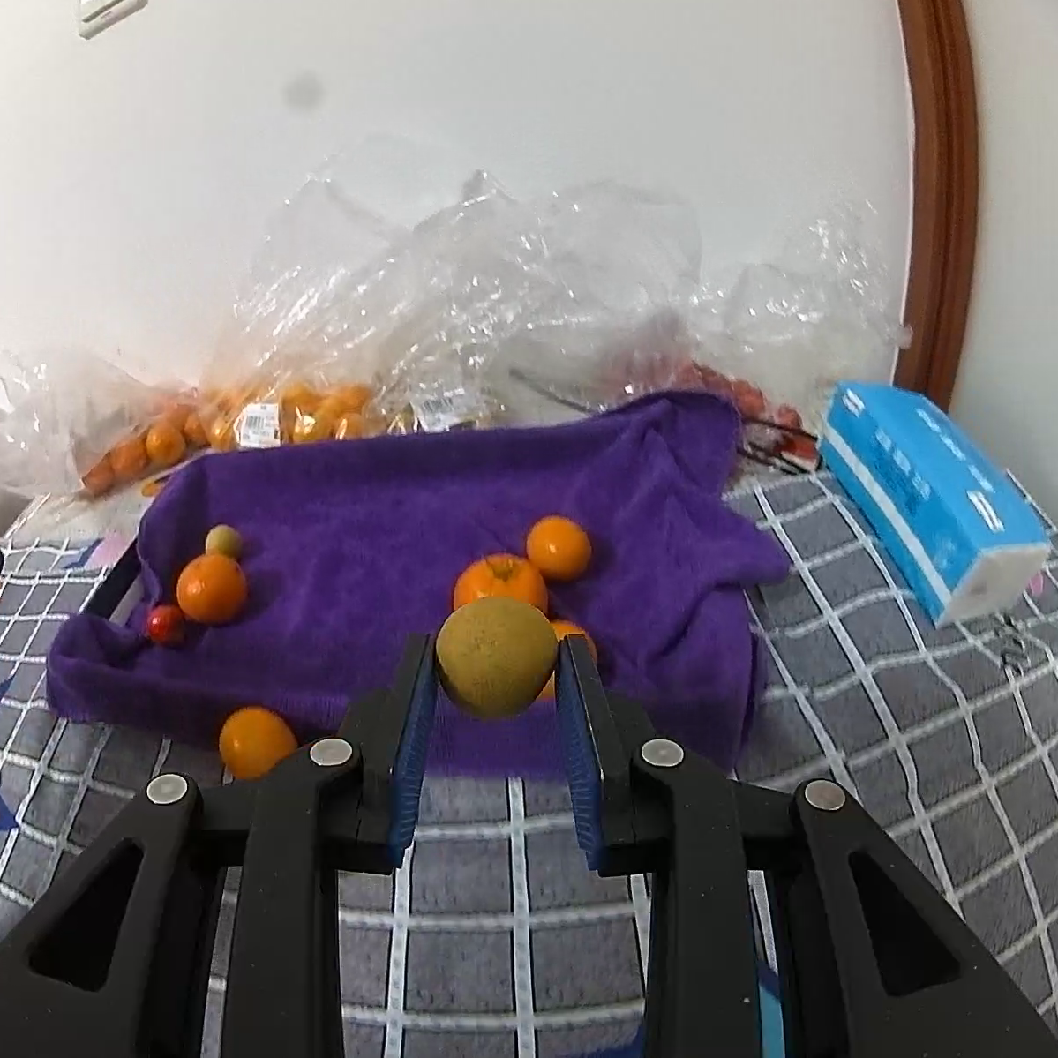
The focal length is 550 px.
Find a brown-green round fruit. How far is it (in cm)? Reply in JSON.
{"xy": [498, 641], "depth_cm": 10.8}
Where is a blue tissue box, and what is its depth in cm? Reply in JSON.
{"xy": [964, 537], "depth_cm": 18.4}
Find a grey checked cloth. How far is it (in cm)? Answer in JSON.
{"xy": [483, 948], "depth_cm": 13.9}
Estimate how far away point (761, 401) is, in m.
0.357
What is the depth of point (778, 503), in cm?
29.5
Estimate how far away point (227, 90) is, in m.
0.331
